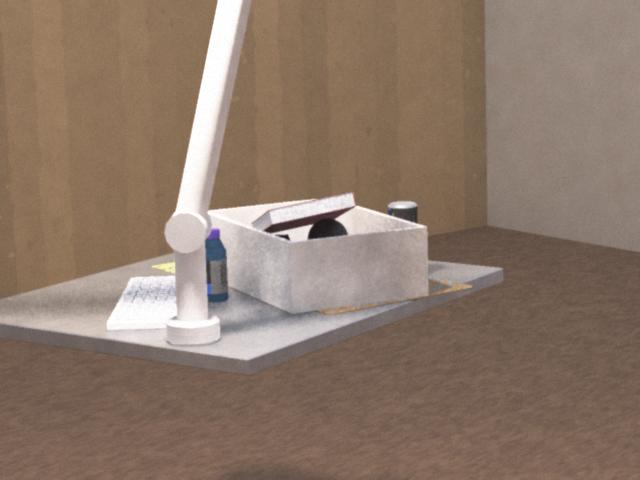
For my depth test, please say which of pixel (79,444) and the book at (304,213) is the farther object.
=> Pixel (79,444).
If you measured from the camera, would the keyboard at (145,304) or pixel (415,179) be closer?
=> The keyboard at (145,304).
How far does the camera sit from the bottle at (216,268)?
=> 326 cm.
Which is the far one, pixel (58,172) or pixel (465,203)?
=> Pixel (465,203).
